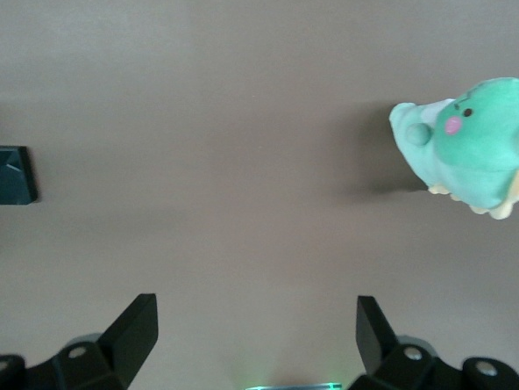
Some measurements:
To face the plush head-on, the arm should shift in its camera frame up.
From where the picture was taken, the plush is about three hundred one millimetres away.
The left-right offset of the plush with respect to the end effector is one hundred ninety-one millimetres right.
